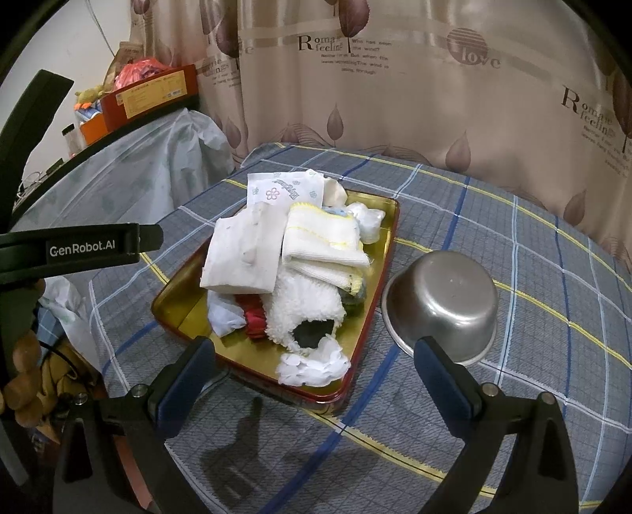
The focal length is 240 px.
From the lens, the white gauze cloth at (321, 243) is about 189 mm away.
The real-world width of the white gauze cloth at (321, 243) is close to 70 mm.
